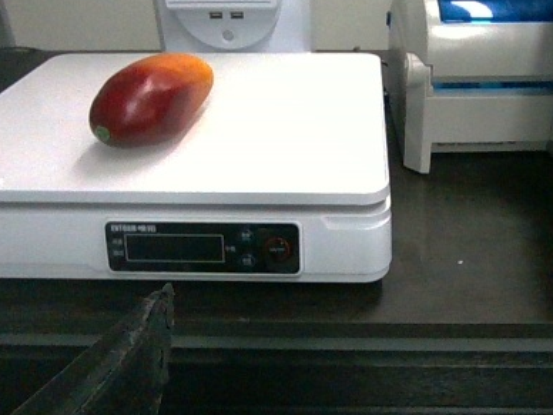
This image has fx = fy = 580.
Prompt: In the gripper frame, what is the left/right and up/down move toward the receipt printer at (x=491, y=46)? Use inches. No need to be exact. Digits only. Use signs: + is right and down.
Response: (4, 3)

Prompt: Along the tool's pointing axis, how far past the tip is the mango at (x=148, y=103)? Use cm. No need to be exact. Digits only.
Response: 29

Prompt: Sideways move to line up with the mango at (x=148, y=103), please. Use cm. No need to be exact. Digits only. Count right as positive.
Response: -15

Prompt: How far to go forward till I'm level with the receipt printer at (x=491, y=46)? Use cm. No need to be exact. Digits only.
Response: 42

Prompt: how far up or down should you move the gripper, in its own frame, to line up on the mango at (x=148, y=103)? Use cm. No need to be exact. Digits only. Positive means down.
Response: 8

